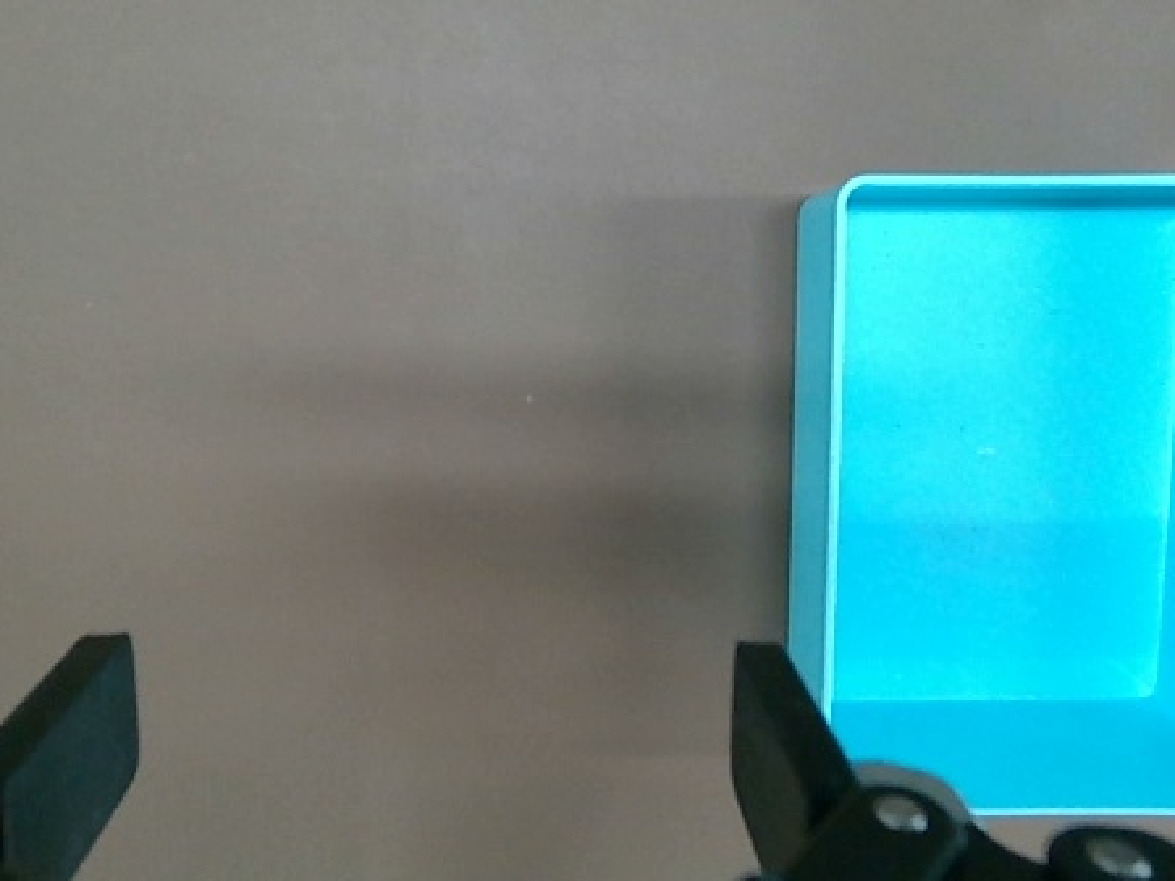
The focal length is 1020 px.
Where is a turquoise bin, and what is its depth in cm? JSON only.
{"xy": [1068, 373], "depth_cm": 58.5}
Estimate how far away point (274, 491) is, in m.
0.59
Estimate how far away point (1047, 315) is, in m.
0.58
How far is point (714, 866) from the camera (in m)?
0.61
